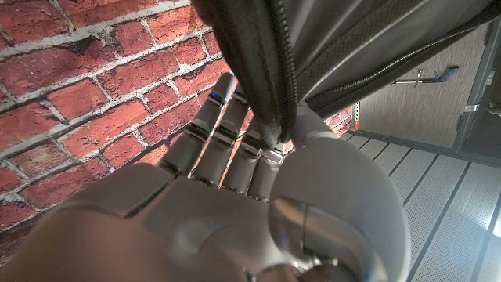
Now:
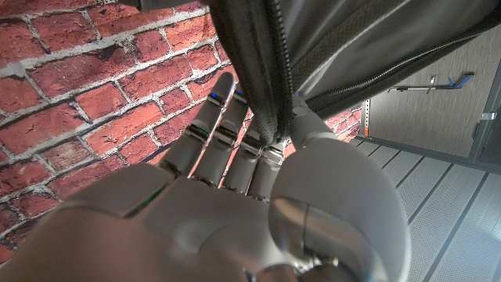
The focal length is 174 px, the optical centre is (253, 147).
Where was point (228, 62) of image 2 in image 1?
[217, 56]
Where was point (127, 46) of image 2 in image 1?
[105, 38]
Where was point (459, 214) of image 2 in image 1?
[444, 203]
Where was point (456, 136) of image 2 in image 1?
[441, 128]
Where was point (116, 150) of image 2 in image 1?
[97, 153]
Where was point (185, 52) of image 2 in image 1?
[170, 46]
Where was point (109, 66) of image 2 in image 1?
[85, 61]
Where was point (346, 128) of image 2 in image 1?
[338, 122]
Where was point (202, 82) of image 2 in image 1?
[190, 78]
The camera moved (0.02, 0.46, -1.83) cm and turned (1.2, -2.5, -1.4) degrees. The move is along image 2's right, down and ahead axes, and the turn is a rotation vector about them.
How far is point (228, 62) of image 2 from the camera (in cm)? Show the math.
In image 1: (217, 56)
Lens distortion: small, but non-square pixels can throw off triangulation
Depth ≈ 58.3 cm
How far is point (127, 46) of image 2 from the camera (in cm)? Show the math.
In image 1: (105, 38)
Lens distortion: small, but non-square pixels can throw off triangulation
Depth ≈ 42.5 cm
